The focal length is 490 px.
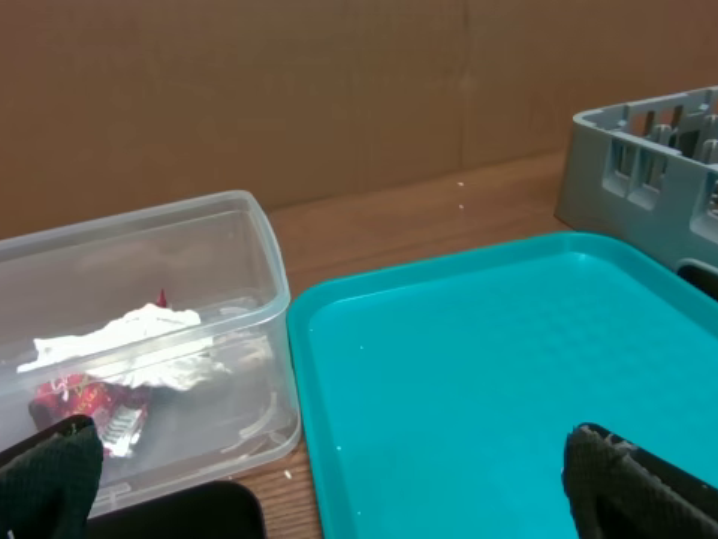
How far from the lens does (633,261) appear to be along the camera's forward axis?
1.367ft

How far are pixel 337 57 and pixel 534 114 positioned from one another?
0.277 metres

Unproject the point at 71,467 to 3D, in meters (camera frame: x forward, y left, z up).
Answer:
(0.082, 0.051, -0.035)

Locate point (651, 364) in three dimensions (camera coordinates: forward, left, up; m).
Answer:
(0.330, -0.194, -0.063)

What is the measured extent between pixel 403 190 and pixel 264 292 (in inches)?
13.05

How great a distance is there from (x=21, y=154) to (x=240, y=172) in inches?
9.15

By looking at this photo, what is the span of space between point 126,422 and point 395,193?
1.401 feet

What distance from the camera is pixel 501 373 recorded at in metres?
0.335

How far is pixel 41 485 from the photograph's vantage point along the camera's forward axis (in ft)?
0.241

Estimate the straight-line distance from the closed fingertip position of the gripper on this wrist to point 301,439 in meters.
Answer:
0.222

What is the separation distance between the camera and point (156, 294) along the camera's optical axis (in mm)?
395

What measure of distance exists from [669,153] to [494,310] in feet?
0.597

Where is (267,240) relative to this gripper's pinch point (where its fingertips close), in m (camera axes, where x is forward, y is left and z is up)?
(0.211, 0.053, 0.052)

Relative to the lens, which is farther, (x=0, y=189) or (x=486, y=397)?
(x=0, y=189)

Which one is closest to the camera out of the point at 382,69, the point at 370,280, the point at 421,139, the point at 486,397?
the point at 486,397

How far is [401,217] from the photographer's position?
558 millimetres

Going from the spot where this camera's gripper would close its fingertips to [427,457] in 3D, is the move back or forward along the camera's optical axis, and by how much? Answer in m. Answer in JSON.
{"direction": "forward", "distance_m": 0.189}

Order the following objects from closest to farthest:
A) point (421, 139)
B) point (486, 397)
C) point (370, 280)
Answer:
point (486, 397) < point (370, 280) < point (421, 139)

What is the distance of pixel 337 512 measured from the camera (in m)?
0.253

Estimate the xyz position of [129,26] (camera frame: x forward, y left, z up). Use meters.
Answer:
(0.474, 0.231, 0.244)

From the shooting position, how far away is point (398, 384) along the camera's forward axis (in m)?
0.335

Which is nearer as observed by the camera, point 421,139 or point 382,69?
point 382,69

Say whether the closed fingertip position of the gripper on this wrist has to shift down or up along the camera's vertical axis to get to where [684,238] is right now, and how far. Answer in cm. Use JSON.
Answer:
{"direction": "up", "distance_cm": 5.8}

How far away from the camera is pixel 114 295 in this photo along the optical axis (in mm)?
384

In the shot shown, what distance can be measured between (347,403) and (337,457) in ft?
0.138

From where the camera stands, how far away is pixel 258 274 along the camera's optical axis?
0.362 m

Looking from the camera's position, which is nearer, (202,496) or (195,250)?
(202,496)
